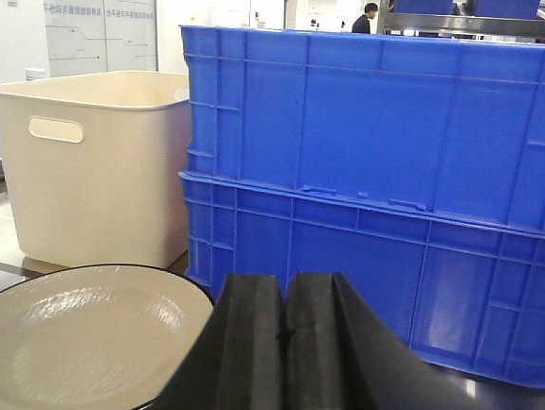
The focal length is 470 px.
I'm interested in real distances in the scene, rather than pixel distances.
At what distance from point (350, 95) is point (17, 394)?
1.232ft

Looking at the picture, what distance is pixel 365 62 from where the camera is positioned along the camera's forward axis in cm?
42.7

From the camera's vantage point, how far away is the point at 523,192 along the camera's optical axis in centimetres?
41.7

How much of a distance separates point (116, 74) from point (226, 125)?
43.8cm

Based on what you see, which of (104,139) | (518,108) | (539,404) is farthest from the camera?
(104,139)

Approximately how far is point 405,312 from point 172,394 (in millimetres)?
452

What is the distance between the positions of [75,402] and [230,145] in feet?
0.90

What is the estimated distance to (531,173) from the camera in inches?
16.16

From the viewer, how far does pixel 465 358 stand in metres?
0.48

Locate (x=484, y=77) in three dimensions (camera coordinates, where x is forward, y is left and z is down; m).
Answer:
(0.397, -0.183, -0.110)

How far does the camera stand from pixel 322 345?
0.09m

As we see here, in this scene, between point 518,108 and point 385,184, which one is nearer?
point 518,108

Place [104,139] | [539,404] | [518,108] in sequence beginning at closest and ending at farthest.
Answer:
[518,108] < [539,404] < [104,139]

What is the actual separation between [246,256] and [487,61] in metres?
0.31

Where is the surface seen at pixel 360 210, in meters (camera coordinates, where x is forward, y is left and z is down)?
(0.469, -0.089, 0.005)

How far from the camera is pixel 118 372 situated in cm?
40.1

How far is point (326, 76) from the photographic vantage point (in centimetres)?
44.3

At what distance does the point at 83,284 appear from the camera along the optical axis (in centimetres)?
48.9

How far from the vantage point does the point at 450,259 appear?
457 millimetres

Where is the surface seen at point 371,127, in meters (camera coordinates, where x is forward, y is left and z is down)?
(0.444, -0.095, -0.075)

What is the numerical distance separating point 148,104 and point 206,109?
1.439 feet

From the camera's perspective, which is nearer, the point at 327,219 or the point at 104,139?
the point at 327,219

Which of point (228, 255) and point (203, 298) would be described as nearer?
point (203, 298)
